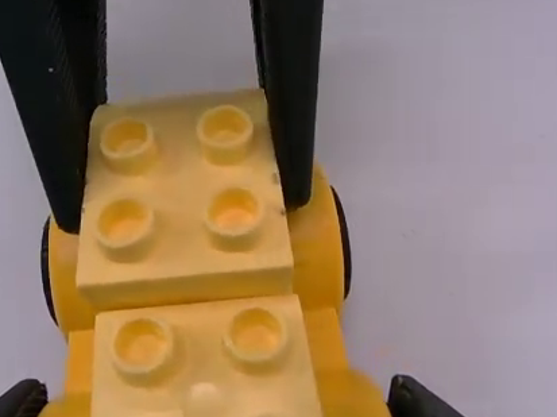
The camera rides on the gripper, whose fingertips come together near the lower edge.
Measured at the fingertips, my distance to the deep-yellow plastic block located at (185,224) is 1.4 in.
